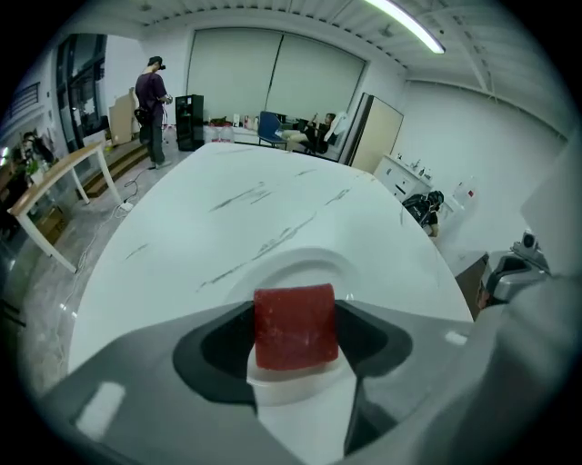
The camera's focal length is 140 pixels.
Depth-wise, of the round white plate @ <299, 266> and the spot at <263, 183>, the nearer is the round white plate @ <299, 266>.
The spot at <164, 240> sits 14.6 cm from the camera.
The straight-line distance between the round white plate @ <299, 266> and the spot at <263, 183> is 21.3 cm.
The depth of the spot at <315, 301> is 9.9 cm.
